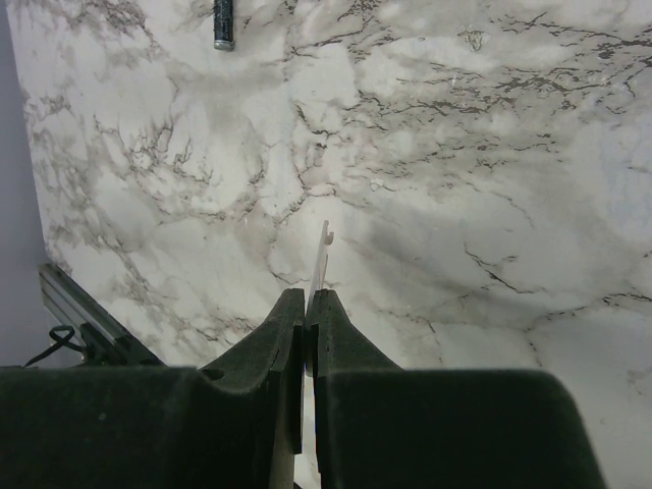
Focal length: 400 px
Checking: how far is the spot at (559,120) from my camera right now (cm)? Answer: 13.0 centimeters
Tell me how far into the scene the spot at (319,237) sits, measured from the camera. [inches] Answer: 8.4 inches
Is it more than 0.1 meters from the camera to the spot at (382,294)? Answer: yes
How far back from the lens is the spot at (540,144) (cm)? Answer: 13.5 centimeters
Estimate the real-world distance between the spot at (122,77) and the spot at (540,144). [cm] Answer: 32.4 centimeters
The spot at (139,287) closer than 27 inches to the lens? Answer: yes
